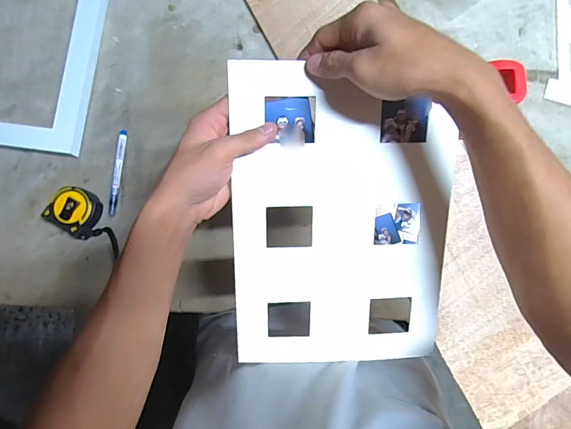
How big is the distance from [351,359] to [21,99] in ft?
2.103

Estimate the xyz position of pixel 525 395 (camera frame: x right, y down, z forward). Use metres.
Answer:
(0.338, 0.254, 0.520)

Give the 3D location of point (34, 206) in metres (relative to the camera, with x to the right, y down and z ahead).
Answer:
(-0.393, -0.013, 0.578)

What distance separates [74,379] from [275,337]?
0.178 m

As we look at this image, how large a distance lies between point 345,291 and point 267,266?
83mm

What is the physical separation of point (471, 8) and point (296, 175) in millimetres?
474

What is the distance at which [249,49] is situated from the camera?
1.947 ft

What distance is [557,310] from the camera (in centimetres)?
25.9

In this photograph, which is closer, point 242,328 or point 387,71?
point 387,71

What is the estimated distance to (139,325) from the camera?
0.996ft

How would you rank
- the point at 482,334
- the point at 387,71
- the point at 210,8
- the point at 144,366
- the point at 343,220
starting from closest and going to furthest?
1. the point at 387,71
2. the point at 144,366
3. the point at 343,220
4. the point at 482,334
5. the point at 210,8

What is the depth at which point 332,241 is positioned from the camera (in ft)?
1.167

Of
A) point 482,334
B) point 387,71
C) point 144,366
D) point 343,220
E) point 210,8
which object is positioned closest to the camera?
point 387,71

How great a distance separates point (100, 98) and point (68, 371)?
1.501 ft

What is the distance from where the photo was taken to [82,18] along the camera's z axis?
0.588 metres

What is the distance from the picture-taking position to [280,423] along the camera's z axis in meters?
0.286

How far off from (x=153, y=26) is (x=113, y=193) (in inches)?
11.06

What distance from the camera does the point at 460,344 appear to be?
527mm

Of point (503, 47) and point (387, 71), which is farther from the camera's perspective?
point (503, 47)

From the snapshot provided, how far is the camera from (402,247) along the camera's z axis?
0.362 metres

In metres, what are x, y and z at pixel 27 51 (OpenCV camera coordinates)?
(-0.425, -0.269, 0.608)

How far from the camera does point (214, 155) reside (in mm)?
288

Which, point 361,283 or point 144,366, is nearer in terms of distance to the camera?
point 144,366
